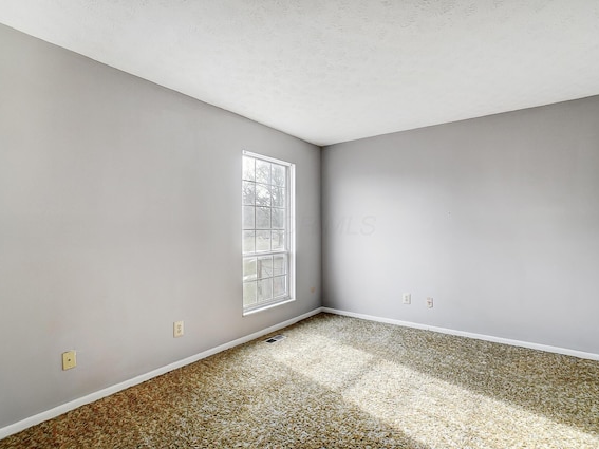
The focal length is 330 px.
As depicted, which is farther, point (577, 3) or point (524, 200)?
point (524, 200)

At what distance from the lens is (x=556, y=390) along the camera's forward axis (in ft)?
8.01

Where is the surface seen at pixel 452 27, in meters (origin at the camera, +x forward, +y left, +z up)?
(2.01, -0.96, 1.23)

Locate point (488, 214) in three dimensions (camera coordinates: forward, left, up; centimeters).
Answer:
(356, -210, 11)

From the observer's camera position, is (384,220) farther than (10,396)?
Yes

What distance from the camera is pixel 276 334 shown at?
12.7ft

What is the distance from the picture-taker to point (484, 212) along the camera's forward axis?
141 inches

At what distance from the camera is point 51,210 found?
2.23 metres

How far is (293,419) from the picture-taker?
7.01 ft

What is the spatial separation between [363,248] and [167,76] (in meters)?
3.07

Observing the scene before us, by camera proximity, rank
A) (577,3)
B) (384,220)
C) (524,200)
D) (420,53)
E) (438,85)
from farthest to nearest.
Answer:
(384,220) > (524,200) > (438,85) > (420,53) > (577,3)

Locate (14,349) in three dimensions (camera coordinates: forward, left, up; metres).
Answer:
(2.06, 1.75, -0.77)

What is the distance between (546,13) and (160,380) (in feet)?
12.1

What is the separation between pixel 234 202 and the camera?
352 cm

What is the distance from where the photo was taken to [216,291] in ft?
10.9

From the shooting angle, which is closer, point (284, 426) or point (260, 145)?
point (284, 426)

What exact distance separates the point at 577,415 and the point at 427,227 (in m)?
2.23

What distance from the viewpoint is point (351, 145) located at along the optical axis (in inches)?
181

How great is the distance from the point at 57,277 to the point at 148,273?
635mm

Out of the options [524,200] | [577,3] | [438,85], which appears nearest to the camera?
[577,3]

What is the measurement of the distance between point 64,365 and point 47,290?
532mm

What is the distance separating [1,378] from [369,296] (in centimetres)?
365

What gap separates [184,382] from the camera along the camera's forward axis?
265cm
